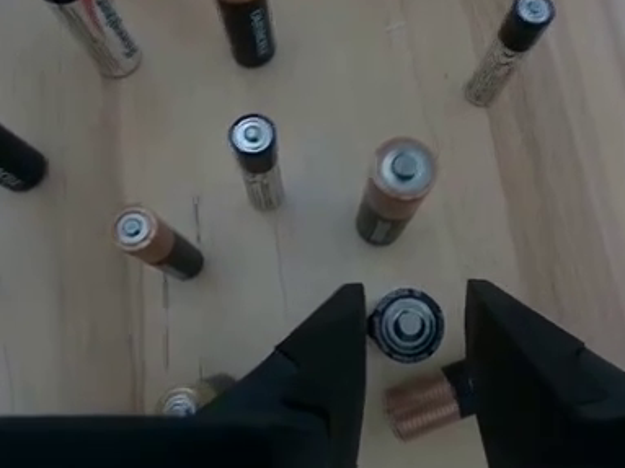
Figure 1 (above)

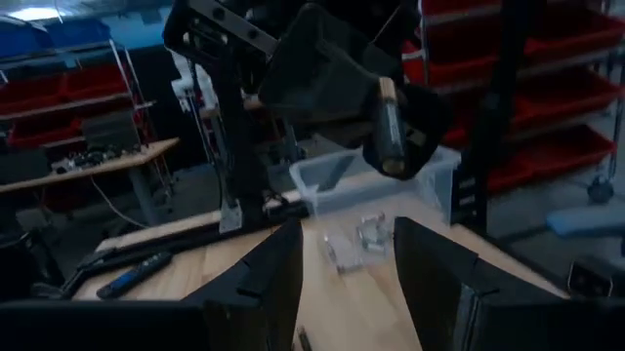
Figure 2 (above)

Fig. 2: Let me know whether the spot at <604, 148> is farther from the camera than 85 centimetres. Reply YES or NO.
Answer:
YES
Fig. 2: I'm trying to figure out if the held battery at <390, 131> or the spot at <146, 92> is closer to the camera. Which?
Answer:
the held battery at <390, 131>
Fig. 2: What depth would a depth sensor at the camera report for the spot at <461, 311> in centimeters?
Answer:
6.3 centimetres
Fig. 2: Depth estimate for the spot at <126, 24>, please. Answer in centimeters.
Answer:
350.0 centimetres
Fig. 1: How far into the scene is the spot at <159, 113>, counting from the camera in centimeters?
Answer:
16.3 centimetres
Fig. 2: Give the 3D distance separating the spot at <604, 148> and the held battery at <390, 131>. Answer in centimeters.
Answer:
247.4 centimetres
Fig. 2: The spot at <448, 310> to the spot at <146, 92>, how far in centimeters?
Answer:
382.5 centimetres
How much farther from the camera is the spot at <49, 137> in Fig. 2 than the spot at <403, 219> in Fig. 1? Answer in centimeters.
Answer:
278.2 centimetres
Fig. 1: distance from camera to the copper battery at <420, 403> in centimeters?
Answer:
13.3 centimetres
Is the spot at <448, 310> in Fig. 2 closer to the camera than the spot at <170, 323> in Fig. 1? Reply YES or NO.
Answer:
YES
